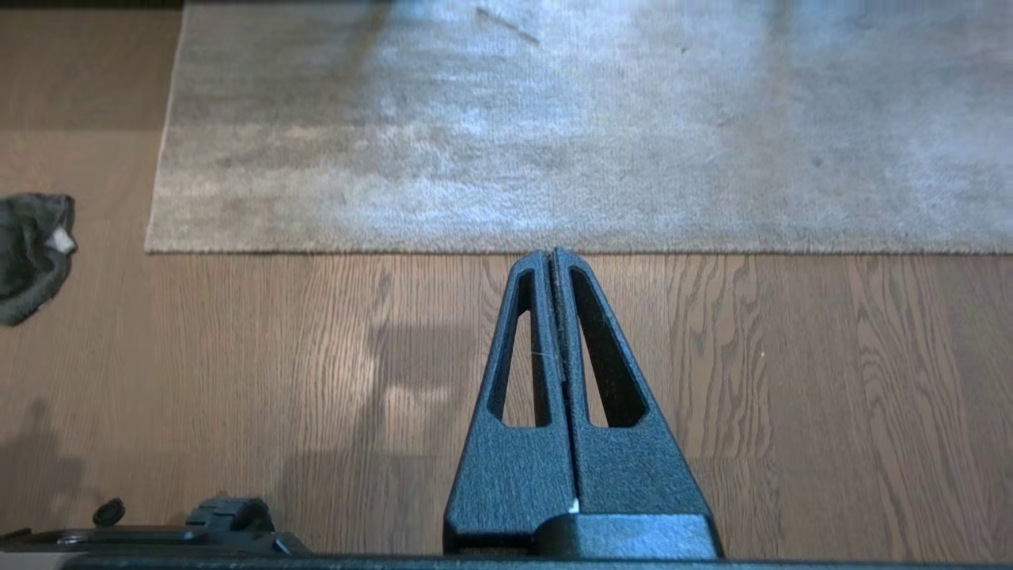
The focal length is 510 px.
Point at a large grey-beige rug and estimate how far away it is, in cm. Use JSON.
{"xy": [624, 125], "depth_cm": 73.4}
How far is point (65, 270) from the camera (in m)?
0.71
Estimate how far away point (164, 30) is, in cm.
78.4
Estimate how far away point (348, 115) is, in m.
0.74
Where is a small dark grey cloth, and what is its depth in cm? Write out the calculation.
Pixel: (36, 214)
Edges: (36, 194), (36, 309)
Apparent size = 309 − 194 = 115 px
Real size ≈ 16.0 cm
Depth = focal length × real size ÷ apparent size = 510 × 16.0 ÷ 115 = 71.0 cm
